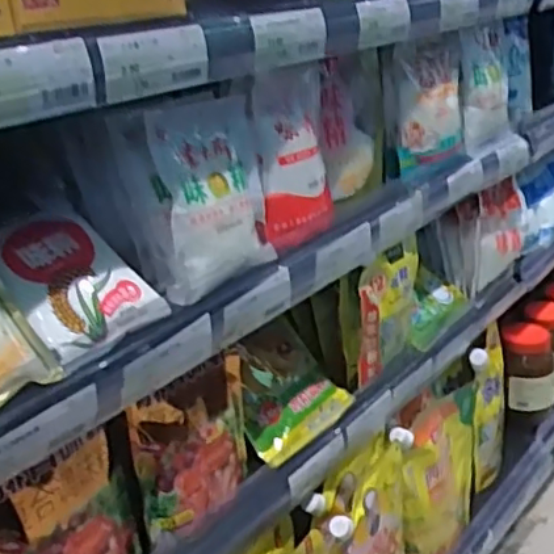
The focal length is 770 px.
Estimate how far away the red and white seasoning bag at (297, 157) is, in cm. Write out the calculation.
Endpoints: (283, 68), (300, 243)
True size: about 15.5 cm
Size in pixels = sqrt((300 - 283)^2 + (243 - 68)^2) = 176 px
Distance = focal length * true size / size in pixels = 770 * 15.5 / 176 = 67.8 cm
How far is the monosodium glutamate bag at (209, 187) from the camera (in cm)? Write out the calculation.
Endpoints: (173, 104), (202, 296)
True size: about 15.2 cm
Size in pixels = sqrt((202 - 173)^2 + (296 - 104)^2) = 194 px
Distance = focal length * true size / size in pixels = 770 * 15.2 / 194 = 60.3 cm
